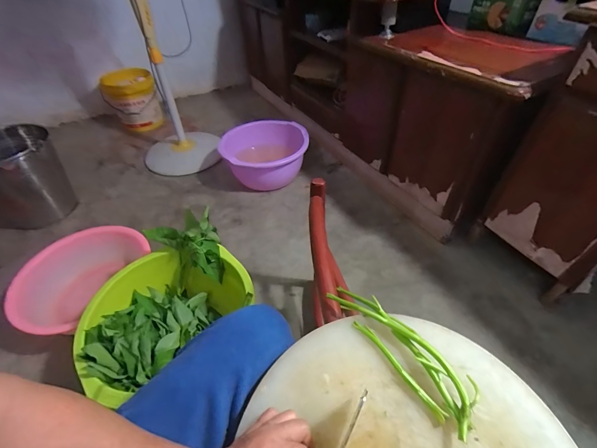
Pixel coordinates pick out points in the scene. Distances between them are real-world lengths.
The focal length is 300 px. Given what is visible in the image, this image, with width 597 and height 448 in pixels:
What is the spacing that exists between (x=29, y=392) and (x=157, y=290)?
0.619m

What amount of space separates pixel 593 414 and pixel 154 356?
0.998 m

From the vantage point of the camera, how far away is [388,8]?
886 millimetres

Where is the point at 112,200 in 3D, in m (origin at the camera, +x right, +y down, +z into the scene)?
(-0.808, -0.104, 1.312)

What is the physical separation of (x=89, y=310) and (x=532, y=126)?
3.725 ft

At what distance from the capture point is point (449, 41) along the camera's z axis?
945 mm

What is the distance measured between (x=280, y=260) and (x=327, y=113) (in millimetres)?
808

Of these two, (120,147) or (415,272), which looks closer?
(415,272)

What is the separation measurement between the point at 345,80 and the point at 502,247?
34.29 inches

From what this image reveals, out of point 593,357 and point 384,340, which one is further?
point 593,357

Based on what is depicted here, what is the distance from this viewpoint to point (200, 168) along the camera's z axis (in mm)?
1397

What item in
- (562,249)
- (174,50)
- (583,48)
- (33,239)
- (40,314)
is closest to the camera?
(583,48)

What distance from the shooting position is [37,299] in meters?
0.858

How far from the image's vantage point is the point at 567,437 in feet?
1.090

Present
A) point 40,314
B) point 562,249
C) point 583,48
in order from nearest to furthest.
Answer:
point 583,48 → point 562,249 → point 40,314

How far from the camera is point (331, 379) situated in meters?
0.380

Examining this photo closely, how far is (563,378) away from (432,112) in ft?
2.476

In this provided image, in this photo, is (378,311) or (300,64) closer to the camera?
(378,311)

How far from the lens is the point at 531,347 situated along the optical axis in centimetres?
78.5

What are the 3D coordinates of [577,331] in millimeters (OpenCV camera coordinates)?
(728, 281, 787)

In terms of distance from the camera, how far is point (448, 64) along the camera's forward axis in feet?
2.574

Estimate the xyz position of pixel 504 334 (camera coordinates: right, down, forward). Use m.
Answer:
(0.563, 0.301, 0.825)

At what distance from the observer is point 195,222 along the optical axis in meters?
0.757
